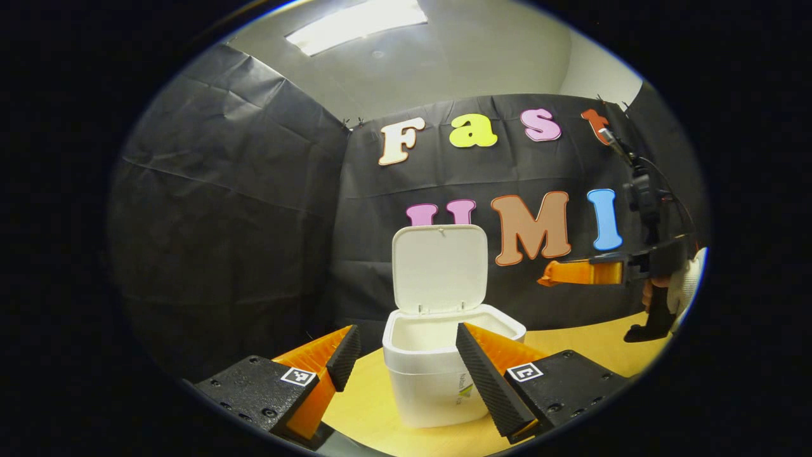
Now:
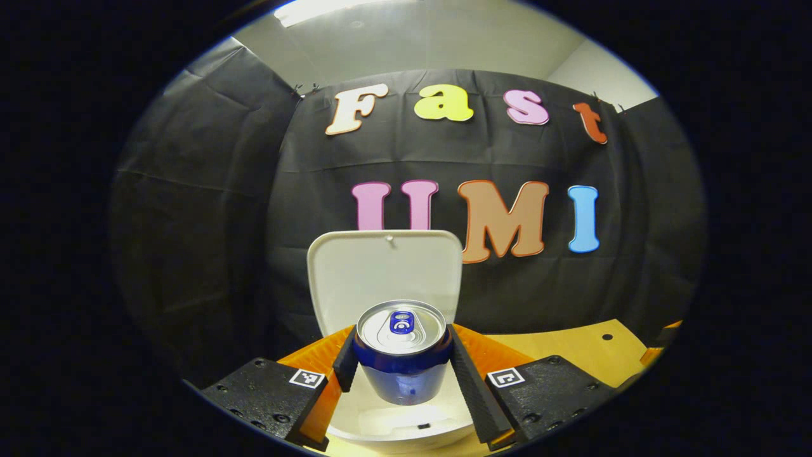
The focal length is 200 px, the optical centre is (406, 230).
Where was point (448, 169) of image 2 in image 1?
[482, 189]
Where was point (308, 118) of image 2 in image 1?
[360, 150]
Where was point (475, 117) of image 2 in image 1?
[499, 141]
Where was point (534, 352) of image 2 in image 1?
[565, 344]
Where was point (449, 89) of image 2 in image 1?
[475, 118]
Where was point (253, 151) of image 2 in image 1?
[318, 179]
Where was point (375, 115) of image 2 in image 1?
[418, 146]
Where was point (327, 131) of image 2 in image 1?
[380, 162]
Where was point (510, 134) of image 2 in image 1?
[530, 152]
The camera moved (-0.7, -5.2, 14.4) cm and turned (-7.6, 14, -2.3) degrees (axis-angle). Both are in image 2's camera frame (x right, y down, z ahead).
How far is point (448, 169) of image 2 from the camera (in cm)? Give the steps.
In image 1: (482, 189)
Lens distortion: too large to triangulate
Estimated depth ≈ 59.6 cm
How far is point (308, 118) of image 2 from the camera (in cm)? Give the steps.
In image 1: (360, 150)
Lens distortion: too large to triangulate
Estimated depth ≈ 69.8 cm
